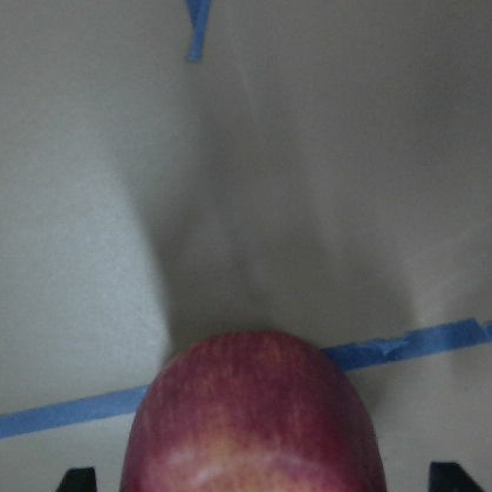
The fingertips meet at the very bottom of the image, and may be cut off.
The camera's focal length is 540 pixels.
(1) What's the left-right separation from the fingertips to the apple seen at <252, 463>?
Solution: 0.004 meters left.
